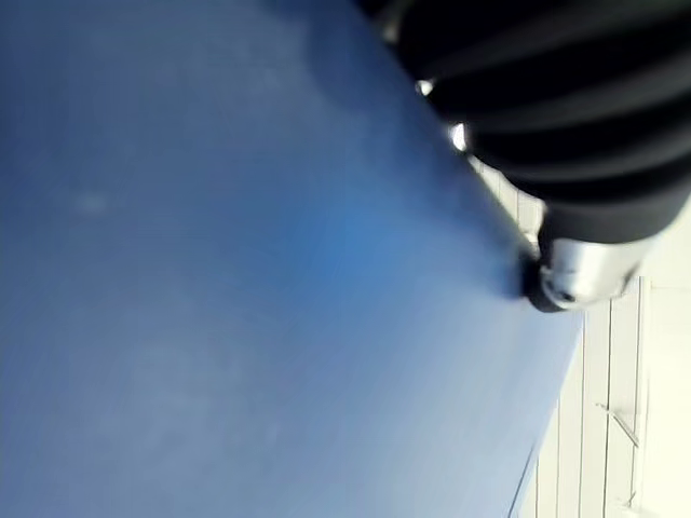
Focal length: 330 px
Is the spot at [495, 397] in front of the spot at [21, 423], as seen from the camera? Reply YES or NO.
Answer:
NO
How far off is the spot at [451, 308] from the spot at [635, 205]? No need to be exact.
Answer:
55 mm
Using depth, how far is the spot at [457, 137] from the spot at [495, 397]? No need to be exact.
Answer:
160 mm
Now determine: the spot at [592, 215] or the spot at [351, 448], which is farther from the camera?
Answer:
The spot at [351, 448]
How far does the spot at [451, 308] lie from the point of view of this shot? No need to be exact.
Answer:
105 mm
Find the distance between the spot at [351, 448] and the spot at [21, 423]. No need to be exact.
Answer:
93 mm
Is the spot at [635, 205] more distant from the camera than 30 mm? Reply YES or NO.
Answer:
YES
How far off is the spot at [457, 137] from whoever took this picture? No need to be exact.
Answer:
81 mm
